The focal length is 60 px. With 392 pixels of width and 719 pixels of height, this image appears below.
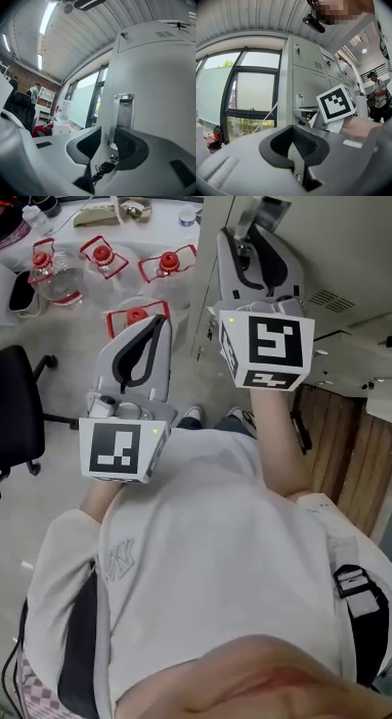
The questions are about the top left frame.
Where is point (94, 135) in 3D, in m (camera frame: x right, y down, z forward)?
(-0.007, 0.057, 0.080)

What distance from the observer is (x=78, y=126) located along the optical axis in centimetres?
143.3

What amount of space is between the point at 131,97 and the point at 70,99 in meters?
2.75

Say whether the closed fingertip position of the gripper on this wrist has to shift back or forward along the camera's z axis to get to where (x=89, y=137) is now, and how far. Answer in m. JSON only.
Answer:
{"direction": "back", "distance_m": 0.036}

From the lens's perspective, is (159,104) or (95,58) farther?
(95,58)

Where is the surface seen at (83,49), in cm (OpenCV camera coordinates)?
(-50.1, -150.3, 151.0)

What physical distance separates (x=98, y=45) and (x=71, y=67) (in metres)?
1.62

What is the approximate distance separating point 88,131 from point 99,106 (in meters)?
0.07

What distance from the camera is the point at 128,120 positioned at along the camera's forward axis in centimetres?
9.8

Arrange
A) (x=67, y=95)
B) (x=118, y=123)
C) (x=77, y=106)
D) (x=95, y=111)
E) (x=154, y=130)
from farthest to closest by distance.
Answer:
(x=67, y=95), (x=77, y=106), (x=95, y=111), (x=118, y=123), (x=154, y=130)

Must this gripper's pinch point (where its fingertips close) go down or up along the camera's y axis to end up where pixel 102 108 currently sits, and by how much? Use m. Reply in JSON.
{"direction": "up", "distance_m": 0.028}

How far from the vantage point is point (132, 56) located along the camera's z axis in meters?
0.12

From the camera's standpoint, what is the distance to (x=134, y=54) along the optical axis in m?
0.12

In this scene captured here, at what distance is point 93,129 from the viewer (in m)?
0.09

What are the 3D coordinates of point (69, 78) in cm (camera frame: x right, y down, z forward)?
(-162.1, -107.7, 303.4)

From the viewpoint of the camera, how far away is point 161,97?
57 millimetres

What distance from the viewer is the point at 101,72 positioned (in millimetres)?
1525

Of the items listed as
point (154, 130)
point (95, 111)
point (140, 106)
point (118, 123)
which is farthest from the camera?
point (95, 111)

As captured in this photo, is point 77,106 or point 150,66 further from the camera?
point 77,106

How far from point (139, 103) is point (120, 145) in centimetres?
7.6

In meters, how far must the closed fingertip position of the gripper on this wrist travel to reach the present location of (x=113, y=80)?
0.11

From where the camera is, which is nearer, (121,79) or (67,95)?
(121,79)

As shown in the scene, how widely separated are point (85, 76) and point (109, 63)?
233.8 cm

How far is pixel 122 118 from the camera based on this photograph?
0.347 ft

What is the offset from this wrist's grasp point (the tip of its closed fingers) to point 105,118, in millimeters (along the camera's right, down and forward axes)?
(5, -10, 12)

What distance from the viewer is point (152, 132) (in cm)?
5.2

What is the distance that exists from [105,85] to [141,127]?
12.8cm
